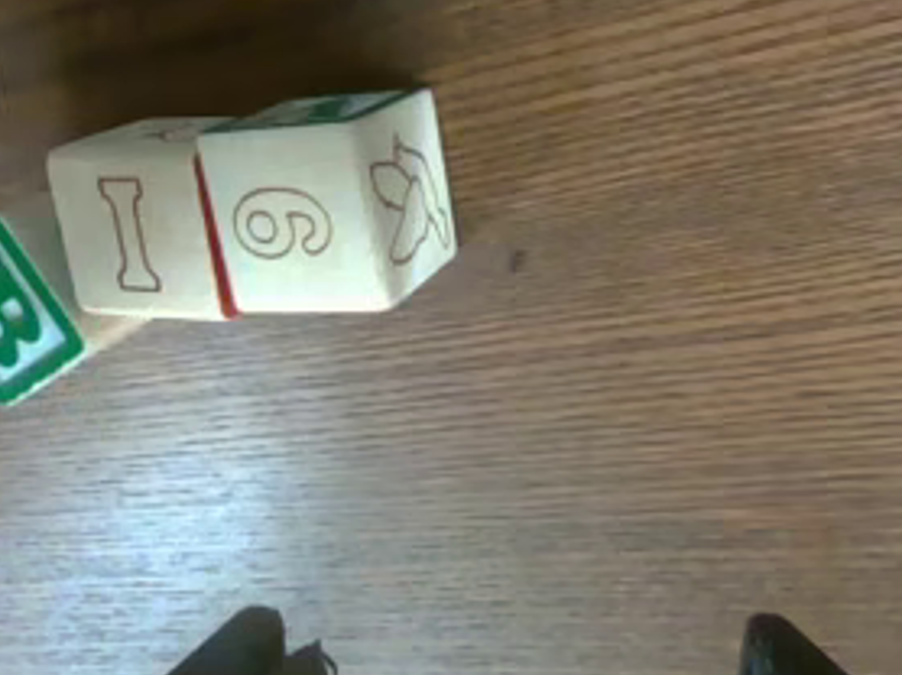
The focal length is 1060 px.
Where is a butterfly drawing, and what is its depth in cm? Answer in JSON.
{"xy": [403, 183], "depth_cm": 16.8}
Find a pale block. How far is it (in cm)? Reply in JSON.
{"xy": [326, 167], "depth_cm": 15.9}
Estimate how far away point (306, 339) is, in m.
0.210
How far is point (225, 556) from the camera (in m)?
0.239
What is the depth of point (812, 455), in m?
0.182
